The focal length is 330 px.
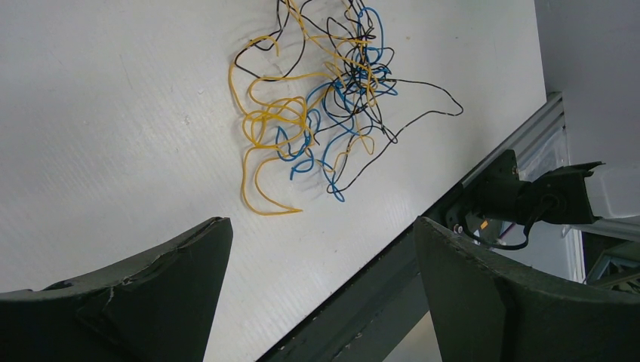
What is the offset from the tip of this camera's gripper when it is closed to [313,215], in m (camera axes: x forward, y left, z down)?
(0.187, 0.008, 0.014)

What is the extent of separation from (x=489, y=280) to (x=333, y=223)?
27.4 centimetres

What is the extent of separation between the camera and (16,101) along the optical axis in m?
0.204

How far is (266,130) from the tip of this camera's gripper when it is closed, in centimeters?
16.9

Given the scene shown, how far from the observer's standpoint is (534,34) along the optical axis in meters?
0.540

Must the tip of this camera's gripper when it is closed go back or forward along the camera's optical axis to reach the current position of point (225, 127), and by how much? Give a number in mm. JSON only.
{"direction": "forward", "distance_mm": 127}

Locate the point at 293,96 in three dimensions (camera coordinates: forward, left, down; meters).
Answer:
(0.308, 0.027, -0.082)

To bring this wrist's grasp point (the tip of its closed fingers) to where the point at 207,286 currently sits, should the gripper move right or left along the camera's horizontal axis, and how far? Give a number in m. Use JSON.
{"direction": "left", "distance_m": 0.041}

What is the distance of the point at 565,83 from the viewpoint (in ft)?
2.025

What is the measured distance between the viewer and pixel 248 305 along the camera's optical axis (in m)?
0.308

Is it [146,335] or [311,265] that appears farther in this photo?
[311,265]

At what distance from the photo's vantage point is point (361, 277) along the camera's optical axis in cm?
38.7

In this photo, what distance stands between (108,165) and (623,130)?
788mm

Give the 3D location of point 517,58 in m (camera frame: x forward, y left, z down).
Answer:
(0.517, -0.309, -0.199)

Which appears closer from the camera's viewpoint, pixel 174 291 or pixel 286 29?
pixel 174 291

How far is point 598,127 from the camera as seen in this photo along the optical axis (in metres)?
0.616

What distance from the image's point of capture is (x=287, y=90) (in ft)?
0.998

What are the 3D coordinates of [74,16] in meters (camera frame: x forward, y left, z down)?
(0.214, 0.163, -0.110)

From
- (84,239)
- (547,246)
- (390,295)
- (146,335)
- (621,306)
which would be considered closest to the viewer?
(621,306)

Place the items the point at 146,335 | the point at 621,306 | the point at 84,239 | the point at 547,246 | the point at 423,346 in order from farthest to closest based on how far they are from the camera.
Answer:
1. the point at 547,246
2. the point at 423,346
3. the point at 84,239
4. the point at 146,335
5. the point at 621,306

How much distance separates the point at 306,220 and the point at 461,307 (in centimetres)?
24.2

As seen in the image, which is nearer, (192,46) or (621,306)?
(621,306)

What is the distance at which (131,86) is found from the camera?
0.236 metres

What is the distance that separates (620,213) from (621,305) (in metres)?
0.383

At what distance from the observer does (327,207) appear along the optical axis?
13.57 inches

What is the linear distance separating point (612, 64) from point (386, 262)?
0.529 meters

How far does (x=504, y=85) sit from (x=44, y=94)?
0.556 meters
